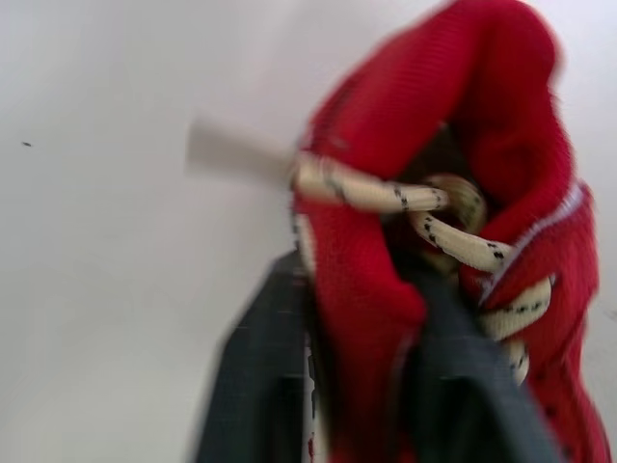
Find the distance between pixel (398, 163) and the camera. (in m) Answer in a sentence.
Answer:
Relative to the camera, pixel (398, 163) sits at a depth of 0.066 m.
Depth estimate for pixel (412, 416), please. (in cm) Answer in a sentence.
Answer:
The distance between the lens and pixel (412, 416) is 6.3 cm.
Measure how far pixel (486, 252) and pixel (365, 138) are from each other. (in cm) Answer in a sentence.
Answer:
A string stretched from pixel (486, 252) to pixel (365, 138) would measure 2.8 cm.
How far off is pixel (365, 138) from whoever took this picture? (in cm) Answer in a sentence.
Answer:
The range from the camera to pixel (365, 138) is 6.4 cm.
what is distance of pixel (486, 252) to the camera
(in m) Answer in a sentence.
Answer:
In camera coordinates, pixel (486, 252) has a depth of 0.064 m.
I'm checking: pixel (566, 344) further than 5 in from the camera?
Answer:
No.
